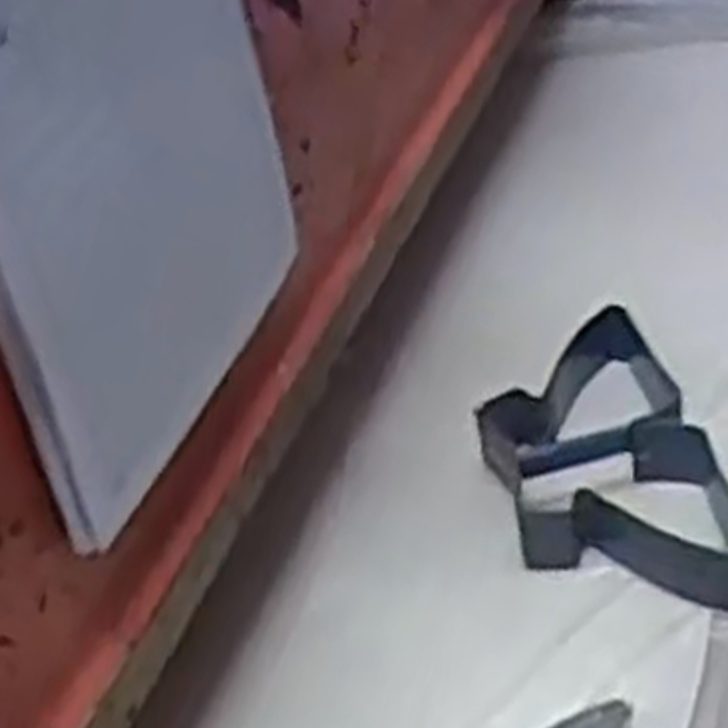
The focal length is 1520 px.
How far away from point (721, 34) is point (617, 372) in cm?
39.9

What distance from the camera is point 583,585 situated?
674 millimetres

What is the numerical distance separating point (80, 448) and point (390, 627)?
219mm

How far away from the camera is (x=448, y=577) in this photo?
2.310 feet

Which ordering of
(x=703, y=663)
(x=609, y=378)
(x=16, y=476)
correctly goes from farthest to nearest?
(x=609, y=378), (x=703, y=663), (x=16, y=476)

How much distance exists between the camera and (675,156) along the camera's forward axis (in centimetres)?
95.7

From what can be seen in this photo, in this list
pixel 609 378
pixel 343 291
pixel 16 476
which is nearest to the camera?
pixel 16 476

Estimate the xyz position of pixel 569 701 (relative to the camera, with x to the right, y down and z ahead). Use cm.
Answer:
(8.4, 13.6, 62.1)

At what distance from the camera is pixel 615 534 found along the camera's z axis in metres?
0.67

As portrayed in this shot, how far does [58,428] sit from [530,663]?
0.25 meters

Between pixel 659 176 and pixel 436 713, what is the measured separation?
16.91 inches

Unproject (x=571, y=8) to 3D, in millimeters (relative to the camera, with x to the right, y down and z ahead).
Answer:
(151, -259, 1090)

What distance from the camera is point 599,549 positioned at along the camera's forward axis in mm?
677

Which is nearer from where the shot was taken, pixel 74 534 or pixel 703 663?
pixel 74 534

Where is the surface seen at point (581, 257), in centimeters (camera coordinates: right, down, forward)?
(12.2, -6.0, 84.8)

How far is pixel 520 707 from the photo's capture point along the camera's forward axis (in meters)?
0.62

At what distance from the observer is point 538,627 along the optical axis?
665 millimetres

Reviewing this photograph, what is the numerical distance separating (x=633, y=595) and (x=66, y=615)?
251 millimetres

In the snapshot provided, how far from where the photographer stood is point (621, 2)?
3.571 feet

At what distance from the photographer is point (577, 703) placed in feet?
2.03

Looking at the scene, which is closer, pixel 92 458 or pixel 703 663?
pixel 92 458

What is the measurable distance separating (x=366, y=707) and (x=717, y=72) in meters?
0.60

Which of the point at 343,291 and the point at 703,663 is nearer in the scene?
the point at 703,663
